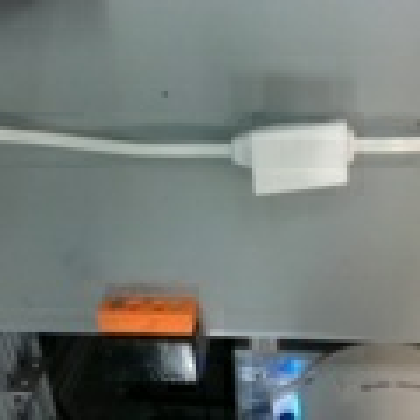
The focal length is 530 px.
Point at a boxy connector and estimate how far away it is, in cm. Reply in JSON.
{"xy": [299, 159], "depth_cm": 24.2}
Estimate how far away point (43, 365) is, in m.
0.554
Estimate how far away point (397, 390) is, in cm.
40.1
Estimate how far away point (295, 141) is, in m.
0.239
